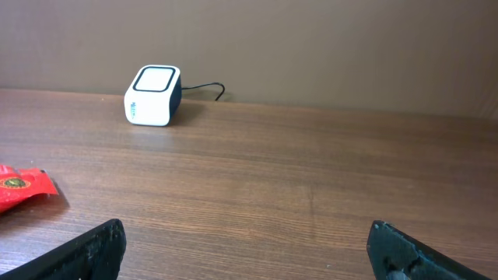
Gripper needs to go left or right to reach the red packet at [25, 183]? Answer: left
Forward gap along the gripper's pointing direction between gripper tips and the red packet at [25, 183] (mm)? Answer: 182 millimetres
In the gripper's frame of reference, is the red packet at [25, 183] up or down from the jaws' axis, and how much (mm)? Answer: 105 millimetres down
